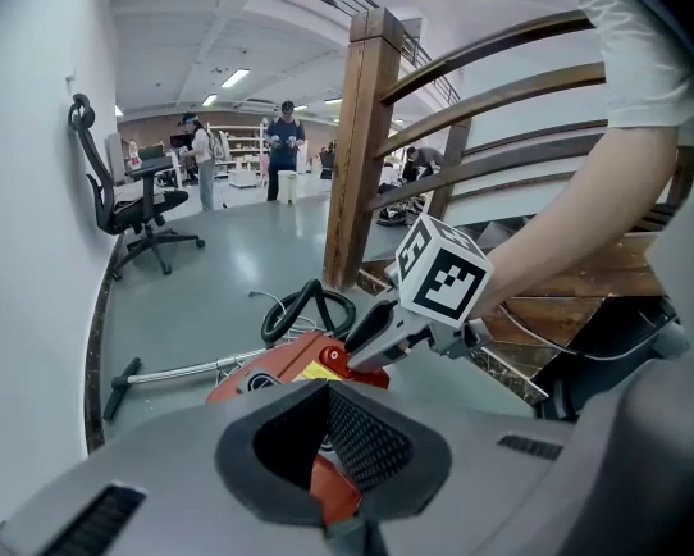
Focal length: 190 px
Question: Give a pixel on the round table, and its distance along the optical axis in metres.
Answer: I can't find the round table in this picture.

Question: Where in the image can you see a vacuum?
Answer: (290,365)

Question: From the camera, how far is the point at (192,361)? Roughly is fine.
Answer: Maybe 0.56m.

